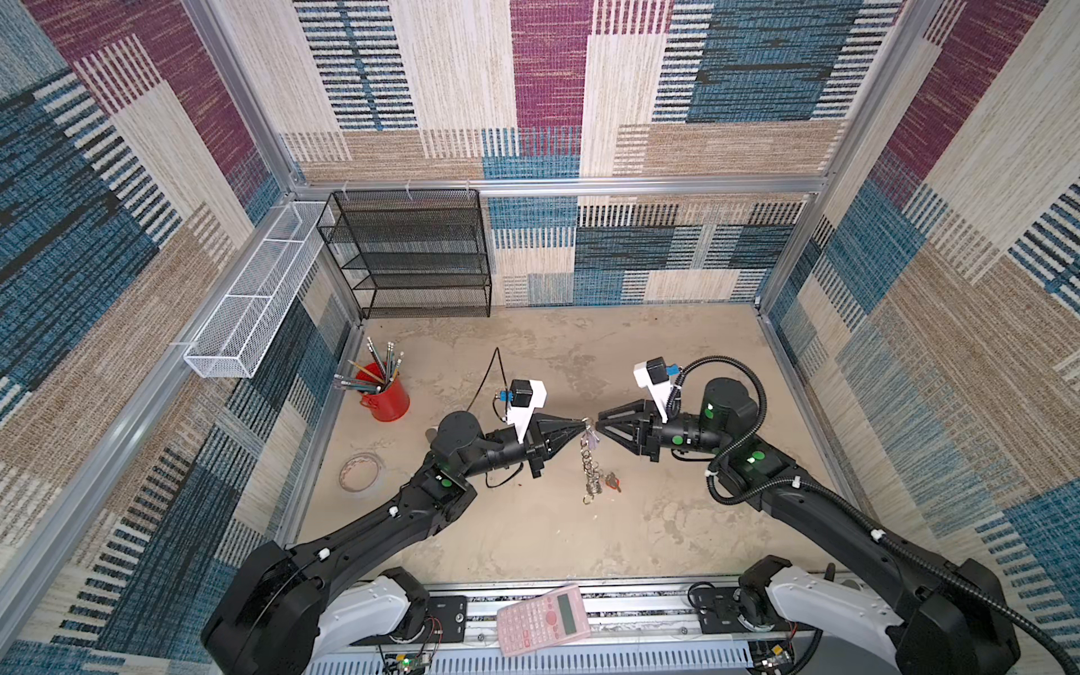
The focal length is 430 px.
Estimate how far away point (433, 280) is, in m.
1.184
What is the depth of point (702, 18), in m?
0.730
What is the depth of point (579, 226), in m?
1.072
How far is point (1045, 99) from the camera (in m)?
0.552
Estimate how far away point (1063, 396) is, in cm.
54.6
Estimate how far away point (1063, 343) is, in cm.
54.3
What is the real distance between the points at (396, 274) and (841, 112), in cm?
108.1
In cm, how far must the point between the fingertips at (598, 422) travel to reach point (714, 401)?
19.1
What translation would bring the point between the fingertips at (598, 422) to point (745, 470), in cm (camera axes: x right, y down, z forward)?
18.3, 4.5, -12.2
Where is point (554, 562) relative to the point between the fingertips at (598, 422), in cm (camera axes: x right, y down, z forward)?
-6.9, 28.8, 11.7
